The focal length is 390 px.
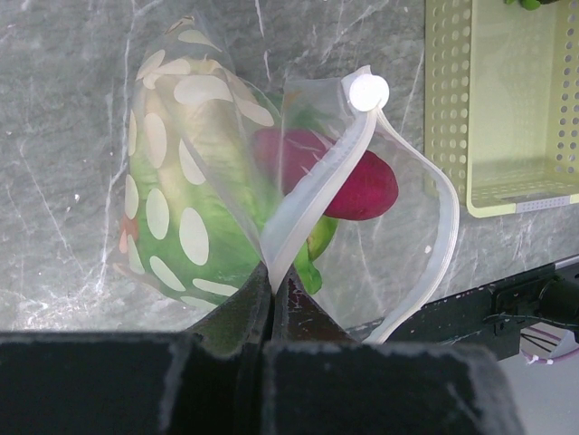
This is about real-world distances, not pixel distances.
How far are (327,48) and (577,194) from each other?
32.2cm

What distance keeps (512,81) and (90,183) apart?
19.21 inches

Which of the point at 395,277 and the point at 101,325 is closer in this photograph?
the point at 101,325

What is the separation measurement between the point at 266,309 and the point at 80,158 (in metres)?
0.317

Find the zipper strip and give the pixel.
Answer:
(320, 195)

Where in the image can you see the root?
(347,181)

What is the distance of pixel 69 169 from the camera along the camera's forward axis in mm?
345

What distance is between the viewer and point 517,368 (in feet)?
1.892

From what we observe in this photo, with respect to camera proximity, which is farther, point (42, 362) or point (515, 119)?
point (515, 119)

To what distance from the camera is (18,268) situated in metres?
0.348

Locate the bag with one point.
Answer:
[185, 208]

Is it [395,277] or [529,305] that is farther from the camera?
[529,305]

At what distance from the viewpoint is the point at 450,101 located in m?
0.393

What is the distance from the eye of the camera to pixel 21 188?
1.103ft

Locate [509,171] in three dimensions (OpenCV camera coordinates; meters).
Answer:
(0.285, -0.059, 0.498)

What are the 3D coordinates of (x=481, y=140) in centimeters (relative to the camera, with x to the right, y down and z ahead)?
(23.6, -9.5, 47.4)

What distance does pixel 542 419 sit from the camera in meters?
0.621

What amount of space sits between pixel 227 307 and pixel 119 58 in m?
0.321

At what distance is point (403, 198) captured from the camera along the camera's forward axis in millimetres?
458

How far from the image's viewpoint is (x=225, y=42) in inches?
14.34
